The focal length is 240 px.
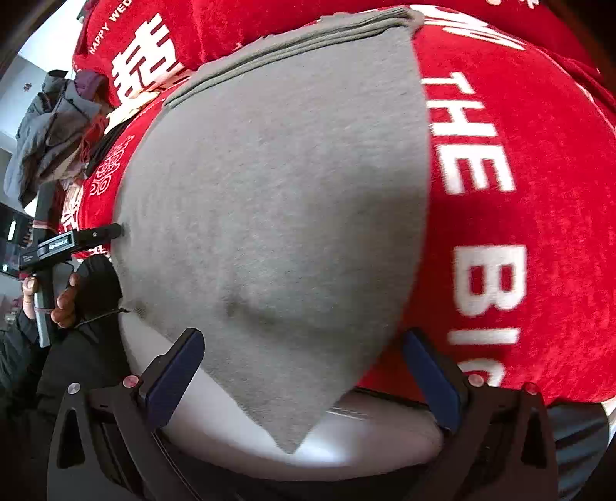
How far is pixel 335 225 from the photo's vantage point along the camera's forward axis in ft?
0.39

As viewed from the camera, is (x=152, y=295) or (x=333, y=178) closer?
(x=333, y=178)

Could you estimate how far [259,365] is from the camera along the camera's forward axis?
14.0 cm

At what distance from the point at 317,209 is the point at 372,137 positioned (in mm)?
53

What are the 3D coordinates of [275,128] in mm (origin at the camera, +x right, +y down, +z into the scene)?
(-19, -96, 150)

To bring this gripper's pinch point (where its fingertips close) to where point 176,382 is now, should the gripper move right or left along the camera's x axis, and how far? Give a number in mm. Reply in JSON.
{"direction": "left", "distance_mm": 52}

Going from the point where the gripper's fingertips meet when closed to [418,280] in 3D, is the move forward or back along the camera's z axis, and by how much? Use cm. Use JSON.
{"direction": "back", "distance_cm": 2.5}

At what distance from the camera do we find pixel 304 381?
12.8 cm

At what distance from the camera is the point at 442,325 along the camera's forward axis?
0.323ft

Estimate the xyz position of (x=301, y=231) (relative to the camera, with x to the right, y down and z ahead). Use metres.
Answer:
(-0.001, -0.017, 0.129)

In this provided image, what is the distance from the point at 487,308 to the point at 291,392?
11.9 cm

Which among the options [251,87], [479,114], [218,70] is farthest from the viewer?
[218,70]

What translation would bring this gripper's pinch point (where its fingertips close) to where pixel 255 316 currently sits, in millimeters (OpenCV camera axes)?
(-30, -3, 14)

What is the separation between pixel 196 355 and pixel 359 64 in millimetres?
228

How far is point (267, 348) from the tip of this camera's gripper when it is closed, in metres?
0.03

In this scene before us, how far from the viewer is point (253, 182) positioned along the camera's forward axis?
0.15 meters

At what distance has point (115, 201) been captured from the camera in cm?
28.8

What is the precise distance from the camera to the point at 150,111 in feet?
1.44

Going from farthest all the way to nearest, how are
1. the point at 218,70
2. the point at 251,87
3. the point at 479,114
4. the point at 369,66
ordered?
the point at 218,70
the point at 251,87
the point at 369,66
the point at 479,114

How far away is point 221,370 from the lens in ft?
0.51

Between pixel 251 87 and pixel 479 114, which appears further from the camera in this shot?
pixel 251 87

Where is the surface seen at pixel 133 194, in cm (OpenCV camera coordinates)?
(-22.5, -9.1, 24.8)

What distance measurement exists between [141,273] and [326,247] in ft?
0.69

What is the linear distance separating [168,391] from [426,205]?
140 mm

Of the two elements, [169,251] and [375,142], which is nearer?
[375,142]

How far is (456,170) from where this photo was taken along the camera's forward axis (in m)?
0.10

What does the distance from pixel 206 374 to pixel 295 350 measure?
3.54 inches
